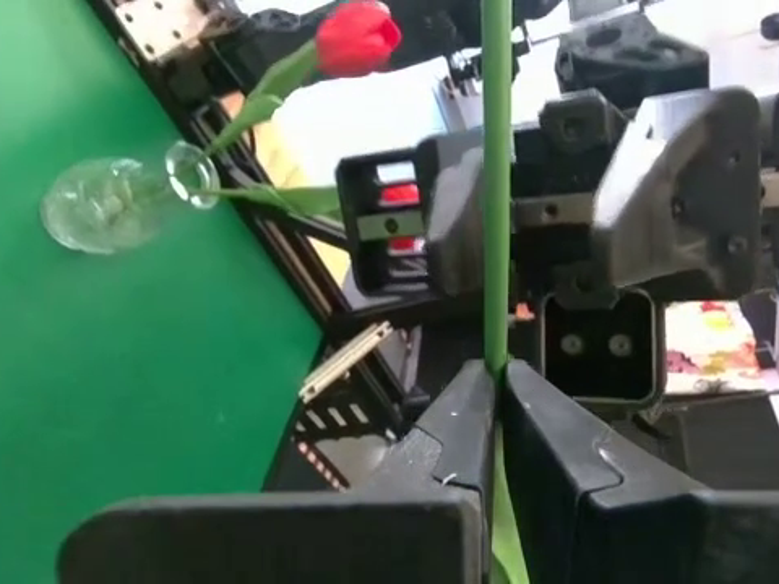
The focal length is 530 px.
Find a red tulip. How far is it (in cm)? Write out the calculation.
Pixel: (357, 33)
Edge pixels: (315, 38), (400, 38)
Size in the image = 400 − 315 = 85 px
Physical size ≈ 4.5 cm
Depth = focal length × physical size / size in the image = 530 × 4.5 / 85 = 28.1 cm
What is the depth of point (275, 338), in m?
0.660
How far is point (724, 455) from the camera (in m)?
2.060
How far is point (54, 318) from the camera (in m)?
0.405
